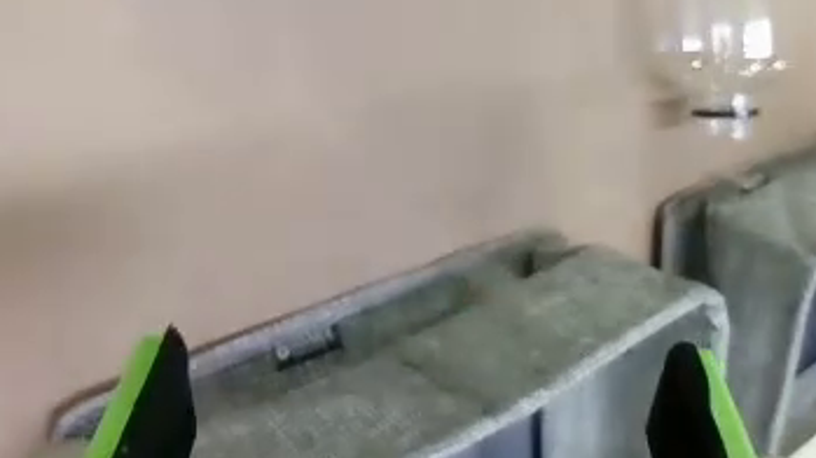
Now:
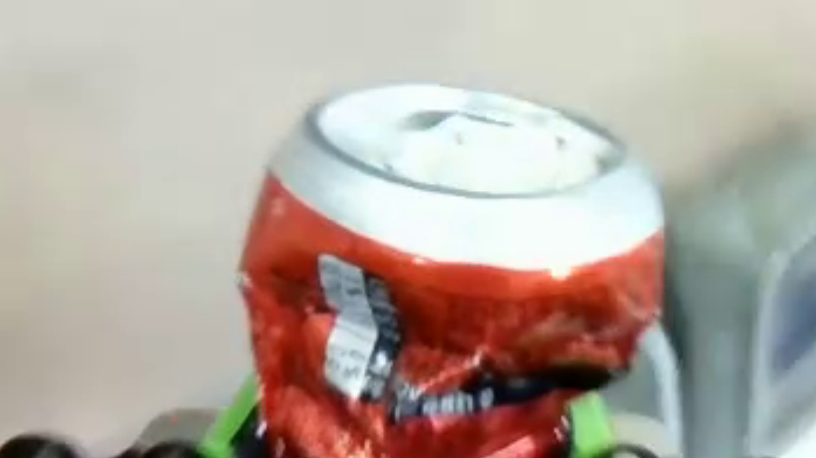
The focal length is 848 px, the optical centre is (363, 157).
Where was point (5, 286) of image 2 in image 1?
[89, 149]
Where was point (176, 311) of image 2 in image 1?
[255, 207]
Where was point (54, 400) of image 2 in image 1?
[117, 281]
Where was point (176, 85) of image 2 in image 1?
out of view
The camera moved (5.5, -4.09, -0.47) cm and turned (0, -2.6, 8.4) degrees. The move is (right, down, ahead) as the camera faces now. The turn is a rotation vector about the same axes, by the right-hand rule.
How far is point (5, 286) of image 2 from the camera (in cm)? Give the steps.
Same point in image 1: (89, 149)
Lens distortion: too large to triangulate
Depth ≈ 31.8 cm
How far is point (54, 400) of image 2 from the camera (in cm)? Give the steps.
Same point in image 1: (117, 281)
Lens distortion: too large to triangulate
Depth ≈ 32.9 cm
